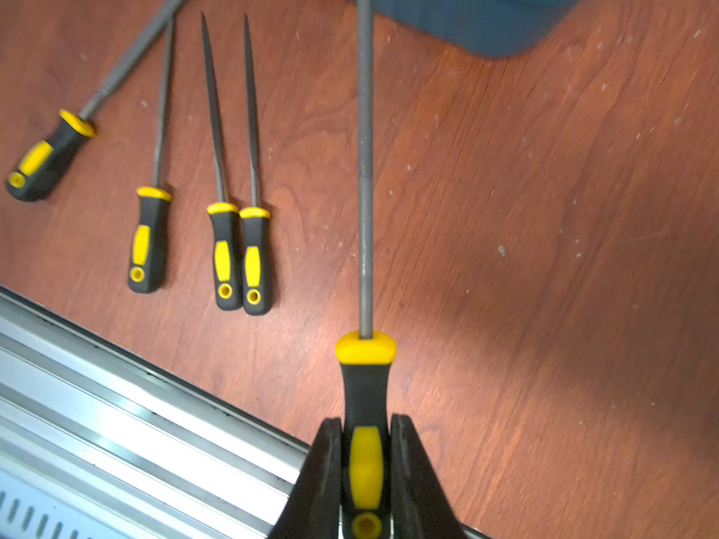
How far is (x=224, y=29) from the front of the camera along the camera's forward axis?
0.19m

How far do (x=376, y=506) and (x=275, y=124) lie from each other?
0.628 ft

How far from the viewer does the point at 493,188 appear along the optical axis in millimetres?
184

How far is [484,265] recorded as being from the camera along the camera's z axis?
0.19m

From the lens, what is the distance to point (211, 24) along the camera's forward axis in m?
0.19

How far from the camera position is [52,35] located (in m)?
0.20

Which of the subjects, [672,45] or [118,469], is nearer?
[672,45]

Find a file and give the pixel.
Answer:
(364, 261)

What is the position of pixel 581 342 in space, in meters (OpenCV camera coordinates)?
(0.140, 0.043, 0.186)

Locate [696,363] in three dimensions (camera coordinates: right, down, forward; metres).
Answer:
(0.212, 0.055, 0.182)

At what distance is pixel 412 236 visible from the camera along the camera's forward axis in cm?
18.9

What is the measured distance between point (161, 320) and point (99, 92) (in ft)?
0.46

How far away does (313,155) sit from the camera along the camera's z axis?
0.19m

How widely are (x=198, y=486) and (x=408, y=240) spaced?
0.670ft

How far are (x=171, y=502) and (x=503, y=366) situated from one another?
23.3cm

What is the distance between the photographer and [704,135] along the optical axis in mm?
176

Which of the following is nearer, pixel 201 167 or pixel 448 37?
pixel 448 37
